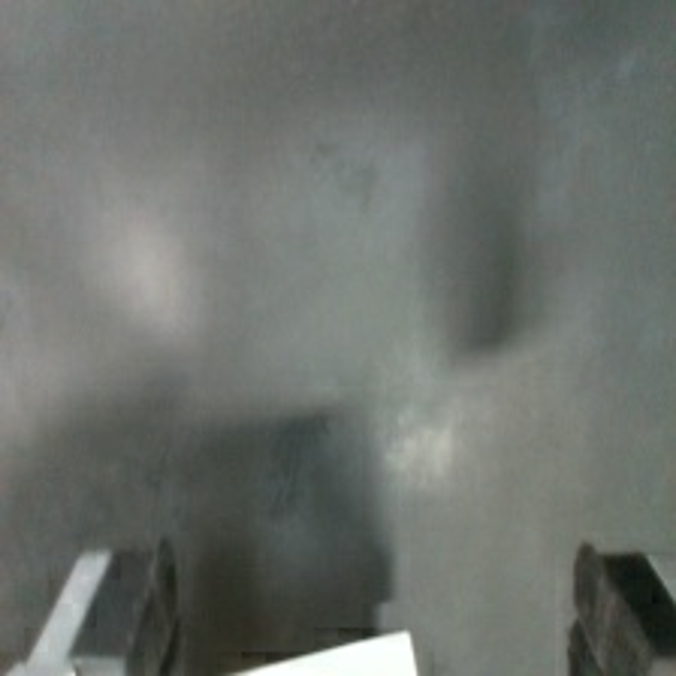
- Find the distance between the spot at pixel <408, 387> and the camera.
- around 100 millimetres
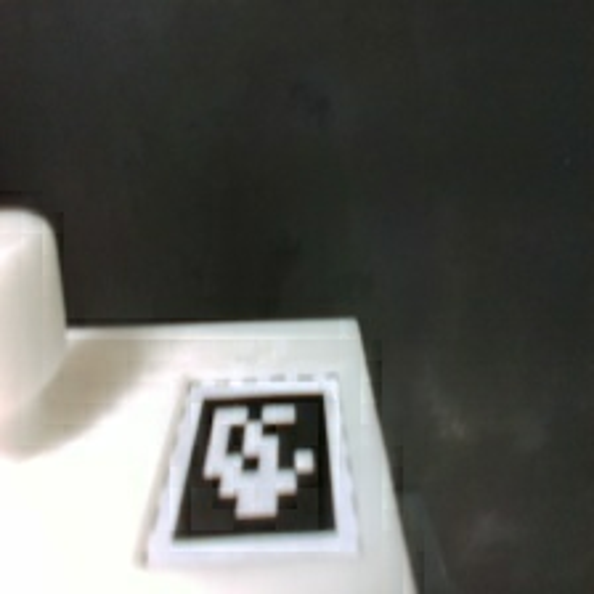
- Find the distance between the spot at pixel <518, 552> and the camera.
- around 167 millimetres
